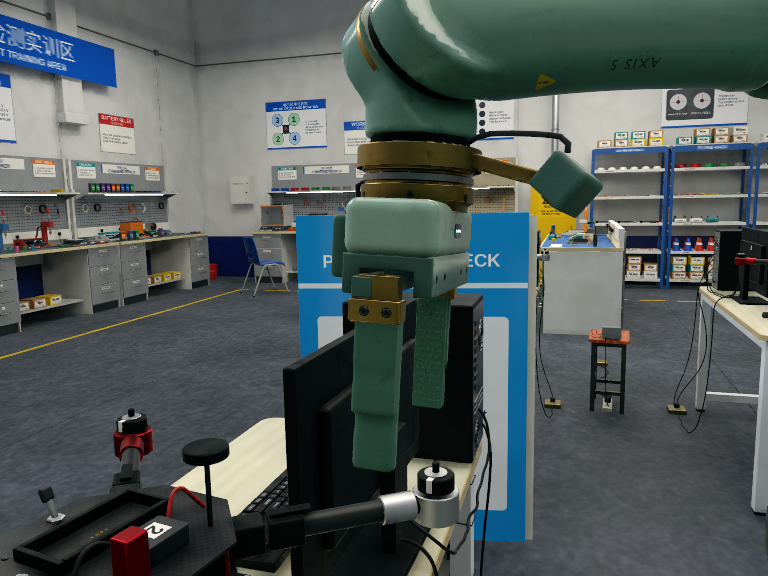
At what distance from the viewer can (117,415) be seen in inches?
154.04

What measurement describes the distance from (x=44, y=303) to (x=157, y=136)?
370.0 centimetres

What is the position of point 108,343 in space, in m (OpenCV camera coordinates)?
(-2.587, 0.521, 5.921)

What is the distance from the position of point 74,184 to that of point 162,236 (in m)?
1.284

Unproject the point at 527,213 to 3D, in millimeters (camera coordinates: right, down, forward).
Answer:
(474, -246, 2083)

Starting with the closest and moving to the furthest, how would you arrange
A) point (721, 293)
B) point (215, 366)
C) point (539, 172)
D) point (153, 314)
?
point (539, 172)
point (721, 293)
point (215, 366)
point (153, 314)

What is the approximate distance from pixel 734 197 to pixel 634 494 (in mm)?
7181

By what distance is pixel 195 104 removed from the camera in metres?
10.623

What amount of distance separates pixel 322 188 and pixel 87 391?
613.5cm

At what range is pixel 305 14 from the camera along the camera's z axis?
992.1 centimetres

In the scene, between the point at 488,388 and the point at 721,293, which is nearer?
the point at 488,388

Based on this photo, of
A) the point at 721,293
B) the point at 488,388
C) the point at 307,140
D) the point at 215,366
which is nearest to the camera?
the point at 488,388

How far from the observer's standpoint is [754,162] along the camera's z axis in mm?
8431

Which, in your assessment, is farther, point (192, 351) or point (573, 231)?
point (573, 231)

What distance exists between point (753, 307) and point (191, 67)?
9.724m

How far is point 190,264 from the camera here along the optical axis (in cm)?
938.1

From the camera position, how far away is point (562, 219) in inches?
345.55

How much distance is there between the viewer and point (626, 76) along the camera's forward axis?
34.5 cm

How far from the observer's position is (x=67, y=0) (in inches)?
305.75

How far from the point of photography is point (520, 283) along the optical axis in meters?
2.119

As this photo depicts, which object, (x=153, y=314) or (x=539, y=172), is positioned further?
(x=153, y=314)

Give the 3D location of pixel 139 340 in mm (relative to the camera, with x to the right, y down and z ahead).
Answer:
(-2336, 502, 6025)

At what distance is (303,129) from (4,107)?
4.329 m
